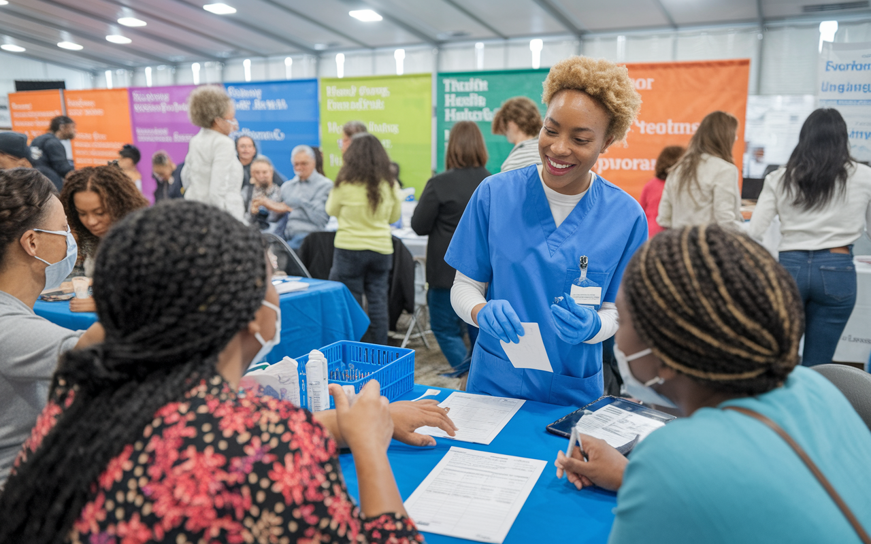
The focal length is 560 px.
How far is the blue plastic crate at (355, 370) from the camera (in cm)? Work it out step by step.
Edges: (298, 375), (414, 369)
Actual size ≈ 34.5 cm
Size in pixels = √((414 - 298)² + (375 - 369)²) = 116 px
Distance from the camera = focal length · actual size / size in pixels = 560 · 34.5 / 116 = 166.6 cm
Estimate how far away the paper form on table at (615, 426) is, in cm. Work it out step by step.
Edges: (576, 426), (664, 423)
Actual size ≈ 22.1 cm
Size in pixels = √((664 - 576)² + (426 - 423)²) = 88 px
Distance from the camera = focal length · actual size / size in pixels = 560 · 22.1 / 88 = 140.6 cm
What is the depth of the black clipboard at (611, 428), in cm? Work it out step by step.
Edges: (546, 428), (675, 417)
Actual size ≈ 34.2 cm
Size in pixels = √((675 - 546)² + (428 - 417)²) = 129 px
Distance from the camera = focal length · actual size / size in pixels = 560 · 34.2 / 129 = 148.5 cm
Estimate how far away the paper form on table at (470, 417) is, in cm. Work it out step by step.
Edges: (415, 430), (525, 400)
Actual size ≈ 30.5 cm
Size in pixels = √((525 - 415)² + (430 - 400)²) = 114 px
Distance from the camera = focal length · actual size / size in pixels = 560 · 30.5 / 114 = 149.8 cm
